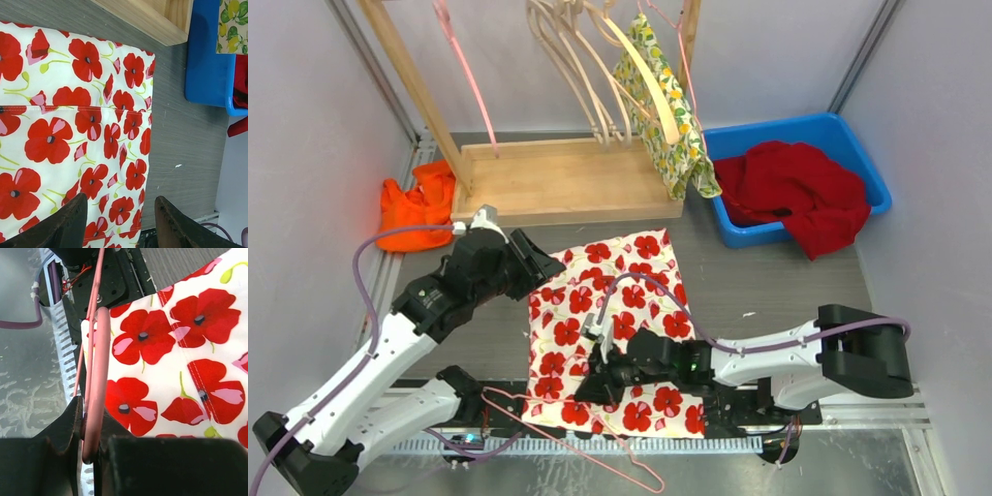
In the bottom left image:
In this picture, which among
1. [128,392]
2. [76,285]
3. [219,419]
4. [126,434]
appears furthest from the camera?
[76,285]

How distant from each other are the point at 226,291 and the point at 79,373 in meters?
0.17

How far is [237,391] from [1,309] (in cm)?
38.3

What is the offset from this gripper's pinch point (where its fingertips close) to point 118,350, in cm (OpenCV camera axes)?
(1.9, -4.1, 7.2)

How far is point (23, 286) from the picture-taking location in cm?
35.7

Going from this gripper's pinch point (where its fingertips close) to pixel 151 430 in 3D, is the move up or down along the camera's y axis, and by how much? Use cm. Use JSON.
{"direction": "down", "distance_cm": 3.3}

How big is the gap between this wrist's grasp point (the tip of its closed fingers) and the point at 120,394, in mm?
71

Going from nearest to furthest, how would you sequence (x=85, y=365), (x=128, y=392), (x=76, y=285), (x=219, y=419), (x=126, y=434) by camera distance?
(x=126, y=434) < (x=219, y=419) < (x=128, y=392) < (x=85, y=365) < (x=76, y=285)

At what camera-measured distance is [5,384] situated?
1.073ft

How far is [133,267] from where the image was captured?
26.8cm

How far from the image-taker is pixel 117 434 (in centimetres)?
8.3

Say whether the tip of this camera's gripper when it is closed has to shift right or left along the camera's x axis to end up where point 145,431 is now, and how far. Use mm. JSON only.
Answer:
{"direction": "right", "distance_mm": 44}

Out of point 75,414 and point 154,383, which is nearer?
point 75,414

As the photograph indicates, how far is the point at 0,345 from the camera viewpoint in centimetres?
35.3

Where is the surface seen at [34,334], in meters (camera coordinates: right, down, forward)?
(-0.133, -0.055, 0.319)

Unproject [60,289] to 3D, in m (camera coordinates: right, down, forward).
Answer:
(-0.093, -0.121, 0.317)

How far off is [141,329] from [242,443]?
12.4 cm

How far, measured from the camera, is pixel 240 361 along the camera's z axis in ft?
0.60

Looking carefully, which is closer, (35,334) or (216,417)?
(216,417)

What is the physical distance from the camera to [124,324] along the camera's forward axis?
226mm

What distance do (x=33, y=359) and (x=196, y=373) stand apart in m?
0.22

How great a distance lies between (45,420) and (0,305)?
0.24m

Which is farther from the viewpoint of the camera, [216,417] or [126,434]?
[216,417]

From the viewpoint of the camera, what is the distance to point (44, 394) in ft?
0.94

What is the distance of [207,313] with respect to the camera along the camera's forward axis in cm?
20.6

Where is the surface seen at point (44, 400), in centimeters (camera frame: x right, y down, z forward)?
(-10.5, 3.8, 28.3)

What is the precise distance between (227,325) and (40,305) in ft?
0.84
